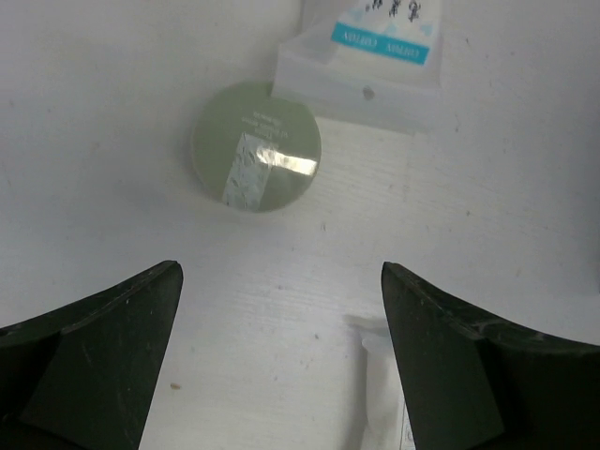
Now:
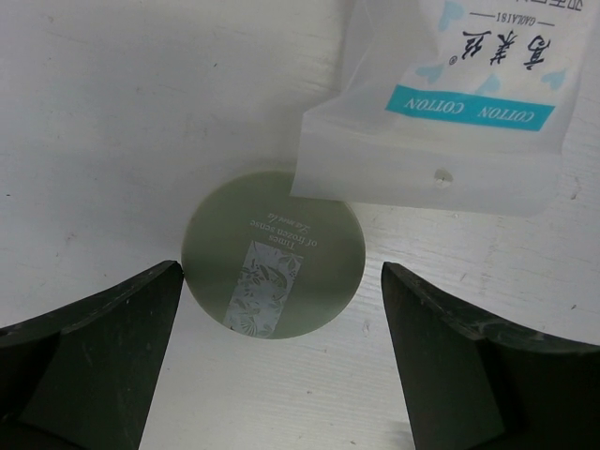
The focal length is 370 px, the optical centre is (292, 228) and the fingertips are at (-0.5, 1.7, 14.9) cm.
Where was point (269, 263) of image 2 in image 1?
[255, 149]
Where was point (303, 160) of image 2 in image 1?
[279, 75]
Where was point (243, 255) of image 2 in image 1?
[236, 144]
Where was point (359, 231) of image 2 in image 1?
[316, 128]
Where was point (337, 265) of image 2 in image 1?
[302, 153]
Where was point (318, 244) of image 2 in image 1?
[288, 136]
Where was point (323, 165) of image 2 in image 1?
[293, 79]
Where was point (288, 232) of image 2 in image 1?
[267, 125]
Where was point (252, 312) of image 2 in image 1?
[243, 189]
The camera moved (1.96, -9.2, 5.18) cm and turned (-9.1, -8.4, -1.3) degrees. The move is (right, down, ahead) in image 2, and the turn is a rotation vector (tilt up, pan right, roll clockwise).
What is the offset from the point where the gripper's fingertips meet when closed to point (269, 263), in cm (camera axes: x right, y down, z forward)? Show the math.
In image 1: (255, 149)
Lens distortion: small
Without the rotation = (255, 149) rotated by (9.1, 8.4, 1.3) degrees = (312, 85)
Disparity in y = 85 - 263 = -178 px
Pixels from centre = 85 - 228 = -143 px
Depth = (focal length · move down - pixels from centre · move ahead) / disparity = (370 · (-9.2) - (-143) · 5.18) / (-178) = (-3404 - (-740.74)) / (-178) = -2663.26 / (-178) = 15.0 cm
Right of the camera = (x - centre x) · depth / focal length = (269 - 292) · 15.0 / 370 = -0.9 cm
Down from the camera = (y - centre y) · depth / focal length = (263 - 228) · 15.0 / 370 = 1.4 cm
Offset = (right, down, depth) - fingertips = (-0.9, 1.4, 15.0) - (-0.5, 1.7, 14.9) = (-0.4, -0.3, 0.1) cm
Would closing now pinch that exact spot? yes
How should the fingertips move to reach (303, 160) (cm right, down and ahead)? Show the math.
In image 1: (279, 75)
Lens distortion: small
Without the rotation = (279, 75) rotated by (9.1, 8.4, 1.3) degrees = (339, 0)
Disparity in y = 0 - 160 = -160 px
Pixels from centre = 0 - 228 = -228 px
Depth = (focal length · move down - pixels from centre · move ahead) / disparity = (370 · (-9.2) - (-228) · 5.18) / (-160) = (-3404 - (-1181.04)) / (-160) = -2222.96 / (-160) = 13.9 cm
Right of the camera = (x - centre x) · depth / focal length = (303 - 292) · 13.9 / 370 = 0.4 cm
Down from the camera = (y - centre y) · depth / focal length = (160 - 228) · 13.9 / 370 = -2.6 cm
Offset = (right, down, depth) - fingertips = (0.4, -2.6, 13.9) - (-0.5, 1.7, 14.9) = (0.9, -4.3, -1.0) cm
Would closing now pinch that exact spot? no
